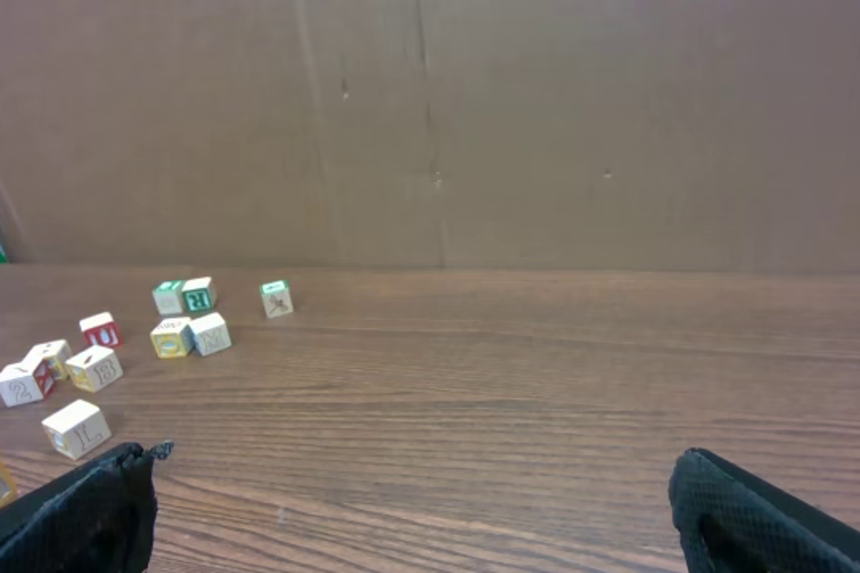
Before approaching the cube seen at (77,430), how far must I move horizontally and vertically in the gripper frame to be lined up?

Left: 266 millimetres, then down: 191 millimetres

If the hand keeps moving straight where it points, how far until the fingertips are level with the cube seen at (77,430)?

About 234 millimetres

